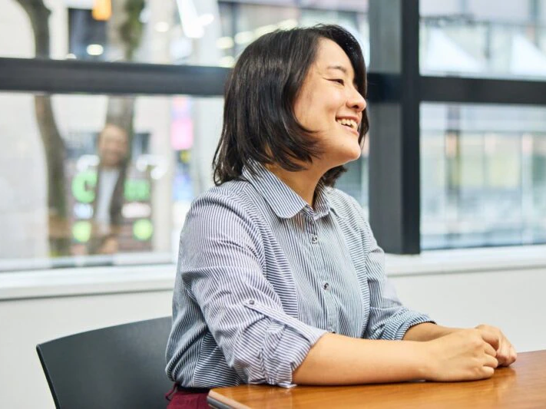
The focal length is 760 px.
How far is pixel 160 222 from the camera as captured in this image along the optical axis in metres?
2.84

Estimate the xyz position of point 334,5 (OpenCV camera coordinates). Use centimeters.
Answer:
(25, -81, 310)

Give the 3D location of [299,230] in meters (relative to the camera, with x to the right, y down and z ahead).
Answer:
(0.05, 0.05, 1.47)

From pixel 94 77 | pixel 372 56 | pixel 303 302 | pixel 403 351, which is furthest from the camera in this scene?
pixel 372 56

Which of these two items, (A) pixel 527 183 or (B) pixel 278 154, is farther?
(A) pixel 527 183

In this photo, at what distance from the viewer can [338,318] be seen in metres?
1.46

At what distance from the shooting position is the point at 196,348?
135 centimetres

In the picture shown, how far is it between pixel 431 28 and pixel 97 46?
1403mm

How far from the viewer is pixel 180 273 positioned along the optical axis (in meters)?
1.40

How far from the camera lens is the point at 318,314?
1418mm

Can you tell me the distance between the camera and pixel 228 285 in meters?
1.24

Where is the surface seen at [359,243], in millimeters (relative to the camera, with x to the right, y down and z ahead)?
(189, 86, 1657)

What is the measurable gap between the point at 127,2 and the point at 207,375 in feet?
6.05

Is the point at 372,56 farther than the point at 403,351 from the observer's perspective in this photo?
Yes

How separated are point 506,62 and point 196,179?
5.01 feet

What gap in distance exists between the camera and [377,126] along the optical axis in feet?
9.82

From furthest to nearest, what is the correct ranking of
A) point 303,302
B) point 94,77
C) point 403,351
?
point 94,77
point 303,302
point 403,351

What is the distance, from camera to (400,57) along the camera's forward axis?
2.88m

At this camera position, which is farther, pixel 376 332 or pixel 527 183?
pixel 527 183

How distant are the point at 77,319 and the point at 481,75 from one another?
2035 millimetres

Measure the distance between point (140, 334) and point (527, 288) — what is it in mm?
1936

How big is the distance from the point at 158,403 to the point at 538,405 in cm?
75

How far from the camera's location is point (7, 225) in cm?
263
